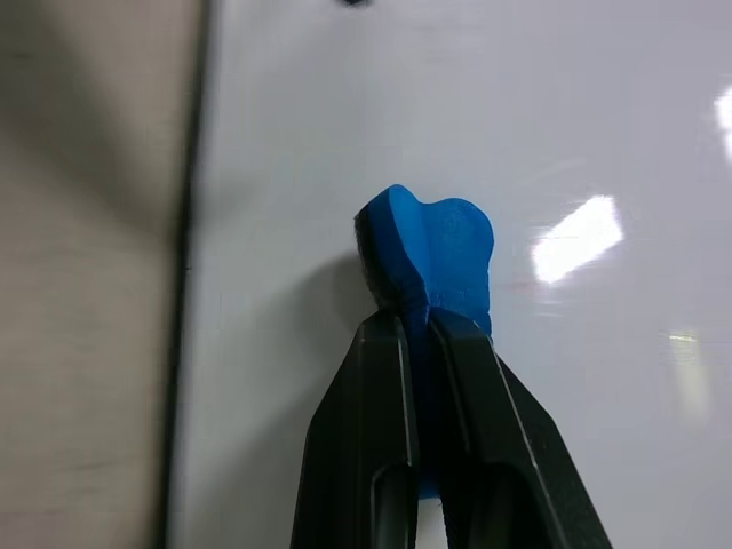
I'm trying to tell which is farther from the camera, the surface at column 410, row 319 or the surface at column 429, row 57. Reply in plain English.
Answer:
Farther: the surface at column 429, row 57
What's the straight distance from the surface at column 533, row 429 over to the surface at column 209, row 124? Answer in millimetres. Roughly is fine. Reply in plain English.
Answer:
Approximately 128 mm.
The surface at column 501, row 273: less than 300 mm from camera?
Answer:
Yep.
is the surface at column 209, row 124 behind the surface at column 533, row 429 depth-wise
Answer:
Yep.
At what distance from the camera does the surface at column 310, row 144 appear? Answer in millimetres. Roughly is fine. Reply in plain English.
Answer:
It's about 142 mm away.
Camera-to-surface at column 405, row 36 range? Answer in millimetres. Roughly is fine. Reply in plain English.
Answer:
About 155 mm from the camera.
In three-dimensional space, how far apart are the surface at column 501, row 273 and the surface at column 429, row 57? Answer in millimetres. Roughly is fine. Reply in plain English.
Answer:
Looks like 79 mm.
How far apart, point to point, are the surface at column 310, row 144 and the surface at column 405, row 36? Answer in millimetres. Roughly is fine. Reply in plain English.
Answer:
I get 54 mm.
